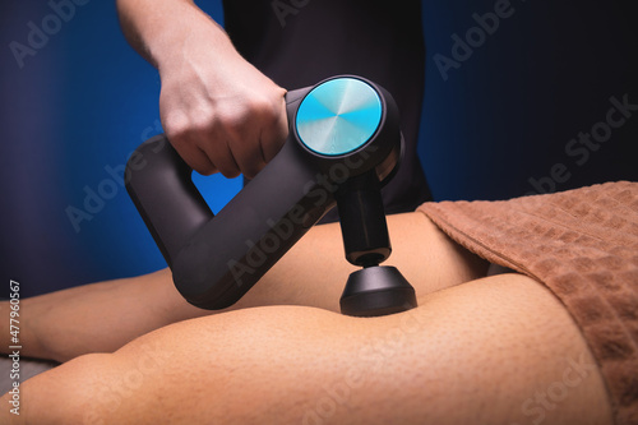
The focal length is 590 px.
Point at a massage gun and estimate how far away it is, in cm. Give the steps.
Location: (285, 201)
Edge pixels: (155, 239), (397, 165)
Size in the image = sqrt((397 - 155)**2 + (239 - 165)**2) = 253 px
Actual size ~ 17.4 cm
Depth = focal length * actual size / size in the image = 590 * 17.4 / 253 = 40.6 cm
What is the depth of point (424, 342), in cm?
32.8
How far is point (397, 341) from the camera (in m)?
0.332
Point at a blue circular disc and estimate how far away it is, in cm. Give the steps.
Location: (338, 116)
Edge pixels: (299, 137), (378, 95)
Size in the image = sqrt((378 - 299)**2 + (137 - 95)**2) = 89 px
Actual size ~ 6.0 cm
Depth = focal length * actual size / size in the image = 590 * 6.0 / 89 = 39.8 cm
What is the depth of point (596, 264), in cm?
35.4
